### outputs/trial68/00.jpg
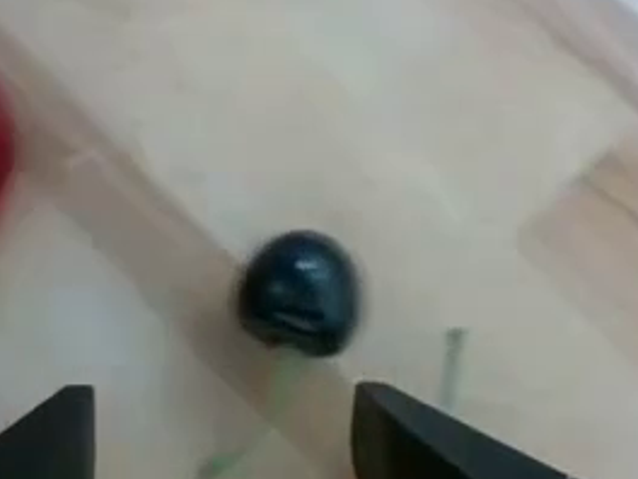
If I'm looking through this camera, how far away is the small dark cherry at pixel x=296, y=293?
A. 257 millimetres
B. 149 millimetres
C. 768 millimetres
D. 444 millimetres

B.

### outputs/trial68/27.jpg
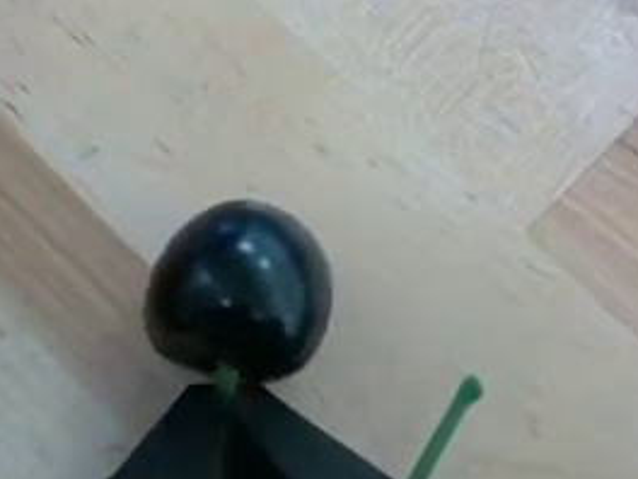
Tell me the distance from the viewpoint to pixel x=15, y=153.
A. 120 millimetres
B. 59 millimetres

A.

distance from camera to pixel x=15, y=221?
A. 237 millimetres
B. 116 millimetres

B.

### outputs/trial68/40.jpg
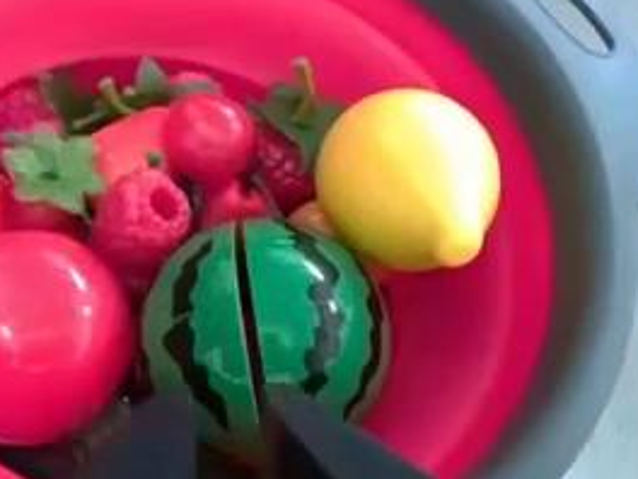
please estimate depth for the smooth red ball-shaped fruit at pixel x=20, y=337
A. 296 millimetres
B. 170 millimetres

B.

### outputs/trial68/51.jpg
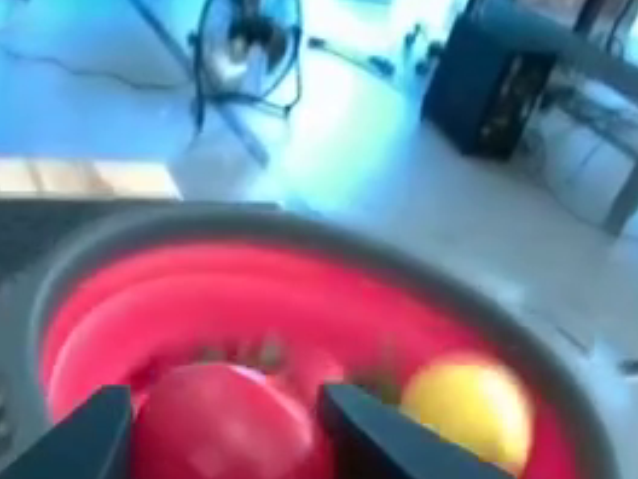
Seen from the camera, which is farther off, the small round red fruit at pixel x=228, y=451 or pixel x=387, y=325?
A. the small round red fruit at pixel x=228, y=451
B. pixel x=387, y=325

B.

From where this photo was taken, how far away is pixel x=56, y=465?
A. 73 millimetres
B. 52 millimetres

A.

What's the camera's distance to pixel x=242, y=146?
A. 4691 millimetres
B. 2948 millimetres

B.

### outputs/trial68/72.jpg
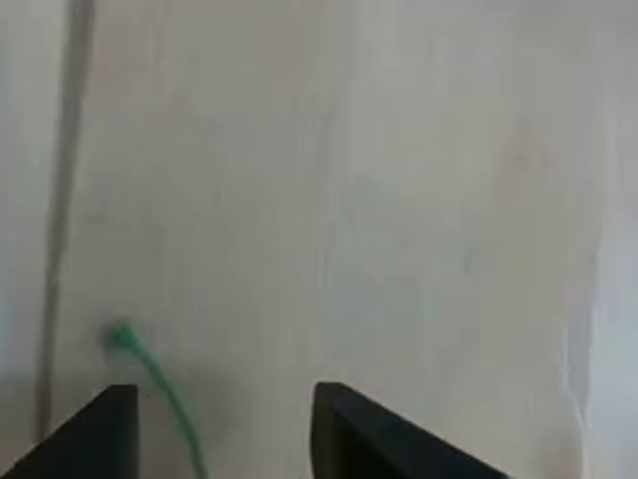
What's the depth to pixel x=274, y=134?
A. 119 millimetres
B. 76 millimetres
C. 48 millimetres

A.

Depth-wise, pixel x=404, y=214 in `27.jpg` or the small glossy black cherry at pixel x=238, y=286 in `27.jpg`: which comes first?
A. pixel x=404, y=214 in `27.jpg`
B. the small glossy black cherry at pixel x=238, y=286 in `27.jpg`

B.

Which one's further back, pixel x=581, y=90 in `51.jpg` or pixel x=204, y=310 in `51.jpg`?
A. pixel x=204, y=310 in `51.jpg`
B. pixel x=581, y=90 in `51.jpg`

B.

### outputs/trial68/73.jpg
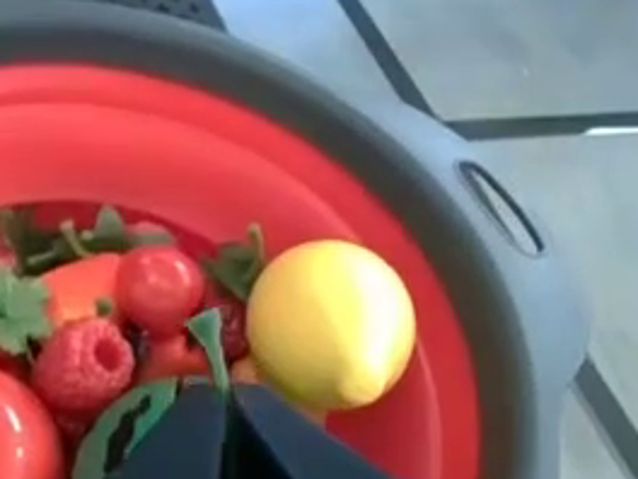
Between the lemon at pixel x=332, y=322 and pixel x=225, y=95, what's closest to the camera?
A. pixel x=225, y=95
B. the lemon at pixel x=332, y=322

B.

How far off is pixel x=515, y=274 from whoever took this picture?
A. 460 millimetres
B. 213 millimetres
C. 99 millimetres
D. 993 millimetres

B.

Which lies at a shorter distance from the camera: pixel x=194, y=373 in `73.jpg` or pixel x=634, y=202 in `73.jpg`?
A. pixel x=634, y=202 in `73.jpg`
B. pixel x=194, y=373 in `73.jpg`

B.

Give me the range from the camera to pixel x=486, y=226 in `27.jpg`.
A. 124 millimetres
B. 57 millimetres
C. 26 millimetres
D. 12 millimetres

A.

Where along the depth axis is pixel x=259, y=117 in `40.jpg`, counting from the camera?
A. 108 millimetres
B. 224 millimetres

B.

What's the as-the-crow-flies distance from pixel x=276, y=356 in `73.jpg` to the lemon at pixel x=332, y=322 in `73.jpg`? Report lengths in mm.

17 millimetres

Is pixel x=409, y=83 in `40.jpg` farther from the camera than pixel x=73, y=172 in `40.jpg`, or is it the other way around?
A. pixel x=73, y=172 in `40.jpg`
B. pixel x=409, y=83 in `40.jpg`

B.

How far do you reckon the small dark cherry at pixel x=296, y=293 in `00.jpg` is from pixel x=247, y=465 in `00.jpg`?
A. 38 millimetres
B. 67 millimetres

A.

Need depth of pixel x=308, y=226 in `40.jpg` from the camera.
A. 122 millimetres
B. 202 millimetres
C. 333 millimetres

B.

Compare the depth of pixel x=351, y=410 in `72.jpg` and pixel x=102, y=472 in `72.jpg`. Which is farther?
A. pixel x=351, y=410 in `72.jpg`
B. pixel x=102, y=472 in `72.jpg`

A.

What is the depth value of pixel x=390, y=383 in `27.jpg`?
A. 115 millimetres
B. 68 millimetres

A.

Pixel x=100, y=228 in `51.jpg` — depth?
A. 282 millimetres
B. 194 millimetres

A.

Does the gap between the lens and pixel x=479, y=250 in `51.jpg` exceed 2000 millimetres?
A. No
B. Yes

B.

